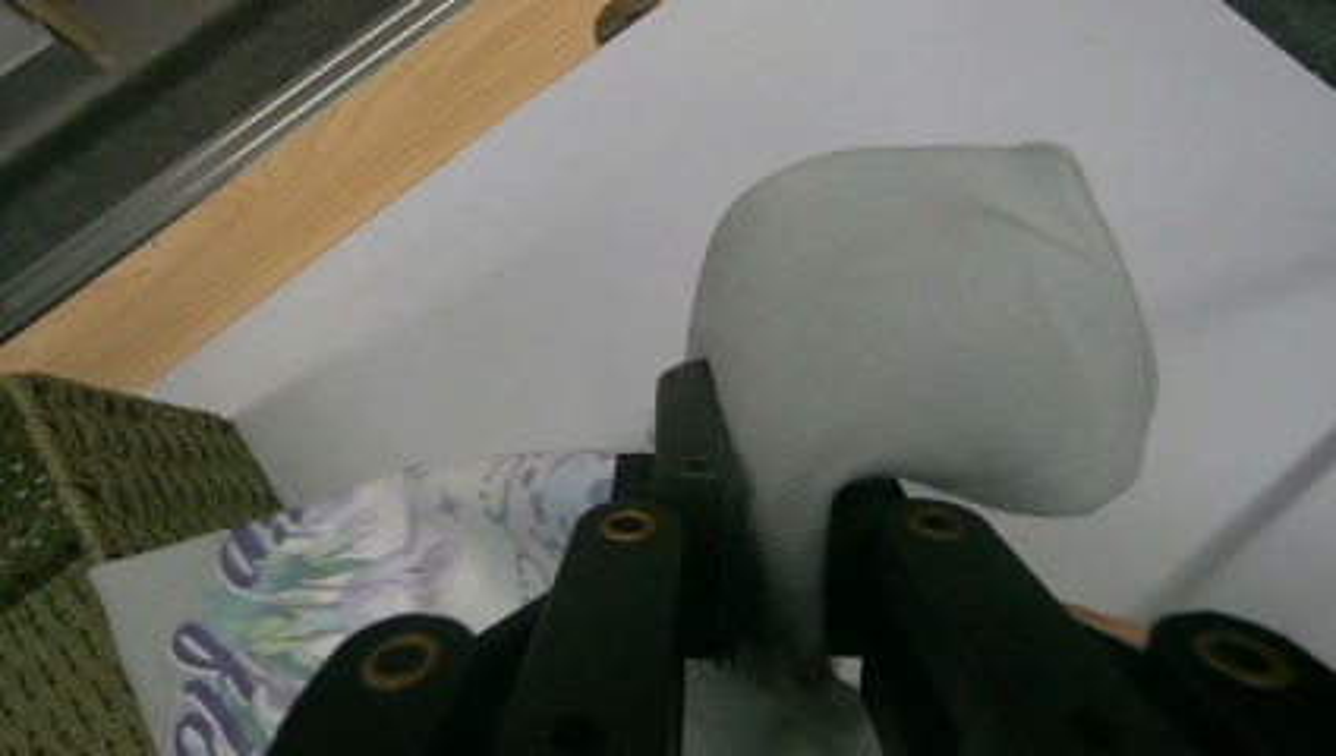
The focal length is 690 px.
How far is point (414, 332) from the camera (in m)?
0.37
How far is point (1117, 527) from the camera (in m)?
0.32
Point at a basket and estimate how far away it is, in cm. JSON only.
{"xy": [130, 474], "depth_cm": 27.5}
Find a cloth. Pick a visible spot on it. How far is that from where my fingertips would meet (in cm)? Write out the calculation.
Where the fingertips would meet: pixel (726, 423), depth: about 11.4 cm
Cloth: pixel (921, 338), depth: about 8.8 cm
Forward = object depth - fingertip depth = 8.8 - 11.4 = -2.6 cm
Right of the fingertips: about 2.3 cm
Down from the fingertips: about -1.3 cm
Straight-line distance = sqrt(forward^2 + right^2 + down^2) = sqrt((-2.6)^2 + 2.3^2 + (-1.3)^2) = 3.7 cm
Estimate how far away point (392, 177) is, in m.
0.42
